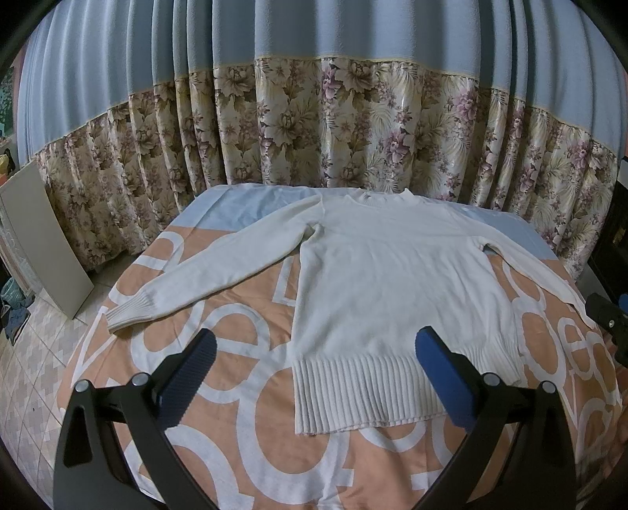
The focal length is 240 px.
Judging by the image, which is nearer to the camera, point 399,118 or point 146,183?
point 399,118

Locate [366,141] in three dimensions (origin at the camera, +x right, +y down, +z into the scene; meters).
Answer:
(0.184, -0.415, 0.780)

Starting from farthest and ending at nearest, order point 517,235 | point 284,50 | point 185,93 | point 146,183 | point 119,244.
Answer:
point 119,244
point 146,183
point 185,93
point 284,50
point 517,235

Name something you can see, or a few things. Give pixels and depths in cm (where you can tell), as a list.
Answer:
- white long-sleeved sweater (393, 290): 35.3 cm
- pale board (43, 243)

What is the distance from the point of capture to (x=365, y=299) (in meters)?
0.340

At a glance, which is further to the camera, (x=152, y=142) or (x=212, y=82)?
(x=152, y=142)

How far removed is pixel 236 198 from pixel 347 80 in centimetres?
50.8

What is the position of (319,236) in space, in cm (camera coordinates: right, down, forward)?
(1.0, -3.9, 45.5)

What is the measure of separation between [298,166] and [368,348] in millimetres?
748

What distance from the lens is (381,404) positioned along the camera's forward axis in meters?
0.215

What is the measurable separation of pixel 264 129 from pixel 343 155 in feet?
0.925

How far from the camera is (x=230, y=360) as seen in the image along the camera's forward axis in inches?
10.48

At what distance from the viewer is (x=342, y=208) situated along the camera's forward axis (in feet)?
1.783

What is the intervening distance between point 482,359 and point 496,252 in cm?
29.0

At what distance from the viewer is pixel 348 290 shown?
354 millimetres

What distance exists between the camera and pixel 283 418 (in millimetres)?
212

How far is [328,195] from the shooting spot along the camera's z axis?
61.2cm

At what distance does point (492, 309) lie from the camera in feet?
0.985
